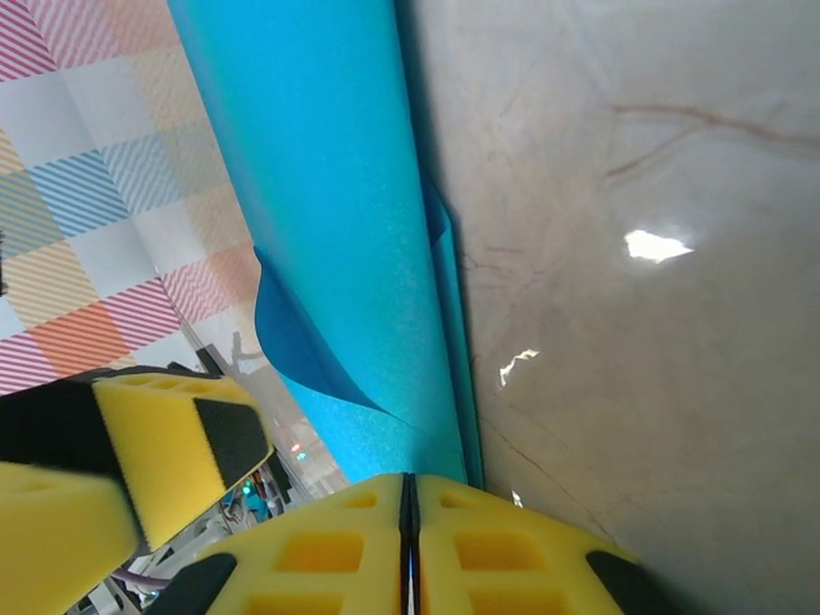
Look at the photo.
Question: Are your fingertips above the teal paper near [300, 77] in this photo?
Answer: No.

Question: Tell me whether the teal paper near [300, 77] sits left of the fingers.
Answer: Yes.

